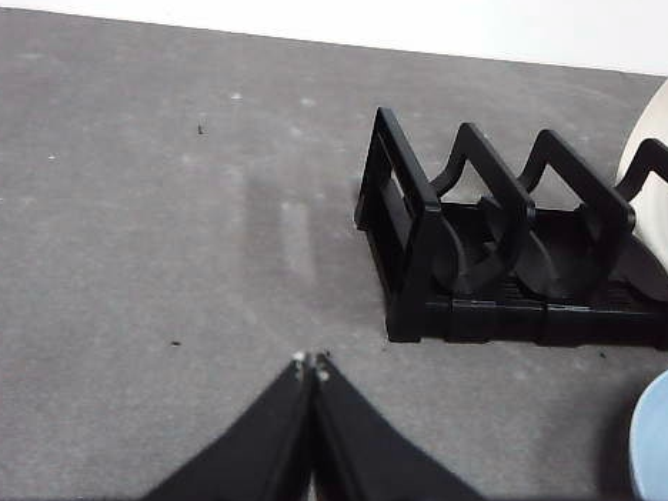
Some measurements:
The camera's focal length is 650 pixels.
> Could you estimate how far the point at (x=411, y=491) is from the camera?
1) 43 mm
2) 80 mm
2
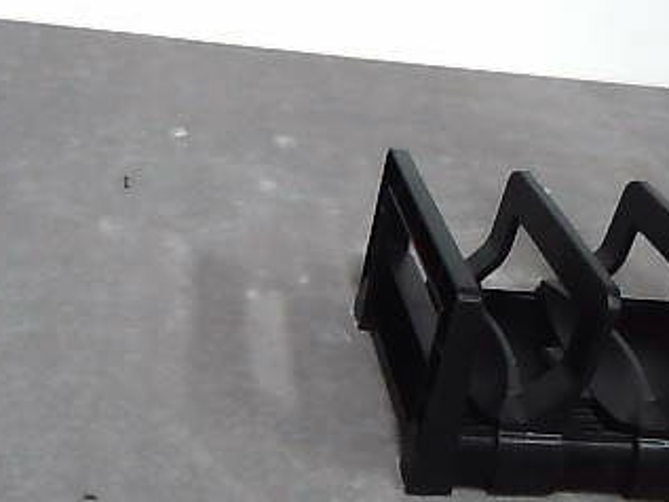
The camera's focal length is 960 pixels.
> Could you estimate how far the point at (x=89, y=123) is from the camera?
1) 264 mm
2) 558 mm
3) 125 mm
2
